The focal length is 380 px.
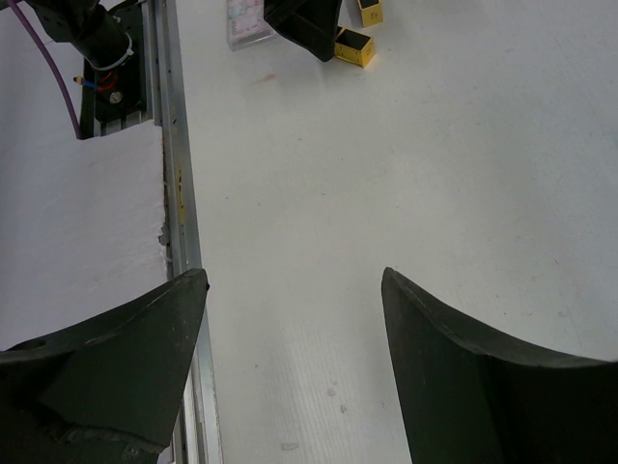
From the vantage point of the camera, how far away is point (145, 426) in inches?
3.80

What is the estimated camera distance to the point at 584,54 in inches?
13.67

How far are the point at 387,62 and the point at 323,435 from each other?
366 mm

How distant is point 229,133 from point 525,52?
31.3cm

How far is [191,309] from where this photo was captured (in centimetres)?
13.3

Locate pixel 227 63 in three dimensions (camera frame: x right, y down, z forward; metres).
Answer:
(-0.101, -0.215, 0.465)

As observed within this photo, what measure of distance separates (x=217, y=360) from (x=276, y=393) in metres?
0.06

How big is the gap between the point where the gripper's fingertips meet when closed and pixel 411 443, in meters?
0.07

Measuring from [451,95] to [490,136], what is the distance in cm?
6.0

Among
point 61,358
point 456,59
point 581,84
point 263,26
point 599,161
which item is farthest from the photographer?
point 263,26

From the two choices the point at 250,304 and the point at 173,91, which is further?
the point at 173,91

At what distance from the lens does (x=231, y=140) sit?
1.378ft

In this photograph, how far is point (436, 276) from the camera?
0.31 metres

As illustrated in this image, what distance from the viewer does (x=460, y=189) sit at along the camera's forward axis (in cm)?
33.3

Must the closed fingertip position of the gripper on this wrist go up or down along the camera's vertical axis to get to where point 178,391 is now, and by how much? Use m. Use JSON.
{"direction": "down", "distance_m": 0.032}

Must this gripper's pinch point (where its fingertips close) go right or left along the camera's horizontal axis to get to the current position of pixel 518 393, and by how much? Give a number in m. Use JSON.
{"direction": "right", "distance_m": 0.036}

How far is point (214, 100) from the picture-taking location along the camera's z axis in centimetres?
44.9

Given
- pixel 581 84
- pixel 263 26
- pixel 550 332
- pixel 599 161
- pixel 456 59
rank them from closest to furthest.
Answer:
pixel 550 332 → pixel 599 161 → pixel 581 84 → pixel 456 59 → pixel 263 26

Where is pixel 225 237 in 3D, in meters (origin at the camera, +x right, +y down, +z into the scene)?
(-0.084, 0.000, 0.379)

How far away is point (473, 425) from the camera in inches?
2.71

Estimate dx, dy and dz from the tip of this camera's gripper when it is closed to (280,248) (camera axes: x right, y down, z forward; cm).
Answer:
(-2.1, -0.6, 20.9)

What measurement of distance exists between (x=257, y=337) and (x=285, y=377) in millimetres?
43

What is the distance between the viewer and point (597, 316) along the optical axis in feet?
0.90

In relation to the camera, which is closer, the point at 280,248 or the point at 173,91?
the point at 280,248

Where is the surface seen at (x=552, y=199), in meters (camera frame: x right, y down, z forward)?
(0.202, -0.031, 0.310)

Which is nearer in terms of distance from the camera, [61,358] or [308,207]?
[61,358]

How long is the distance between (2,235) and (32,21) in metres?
0.39
